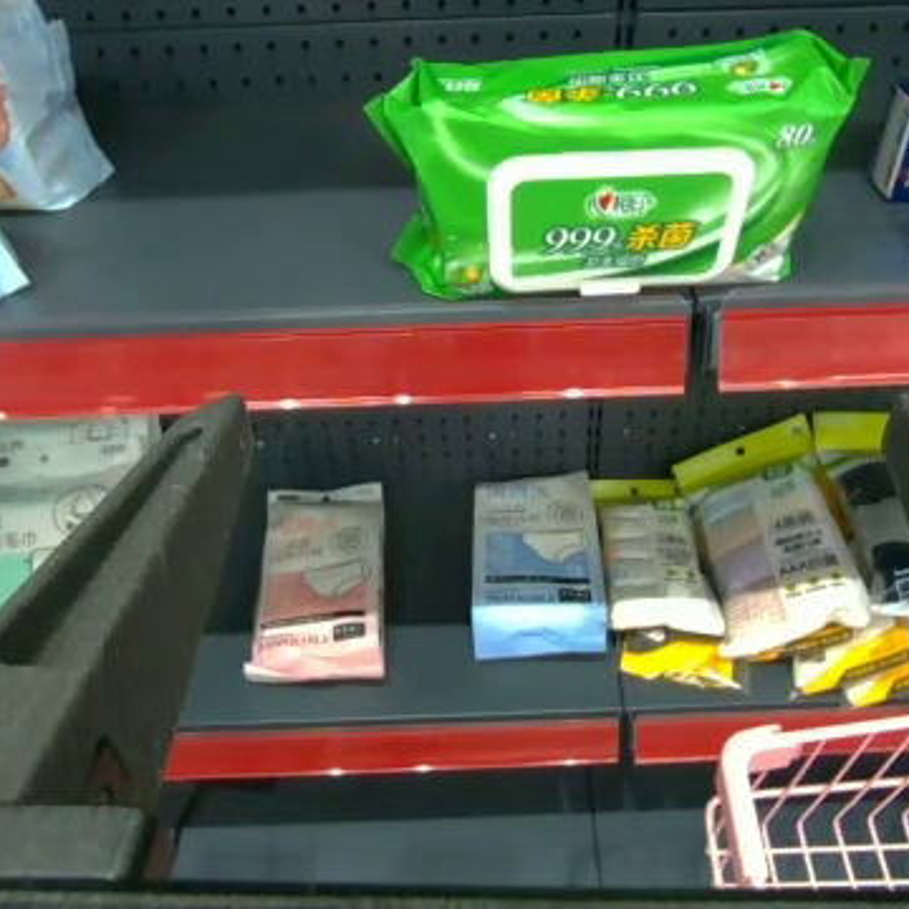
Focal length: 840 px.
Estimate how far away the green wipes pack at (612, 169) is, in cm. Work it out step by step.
True span ~ 16.7 cm
Endpoints: (420, 184), (823, 154)
Apparent span = sqrt((823 - 420)**2 + (184 - 154)**2) = 404 px
Distance from the camera = focal length * true span / apparent span = 840 * 16.7 / 404 = 34.7 cm
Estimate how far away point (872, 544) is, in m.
0.67
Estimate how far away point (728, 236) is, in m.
0.36
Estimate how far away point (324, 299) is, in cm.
40.1
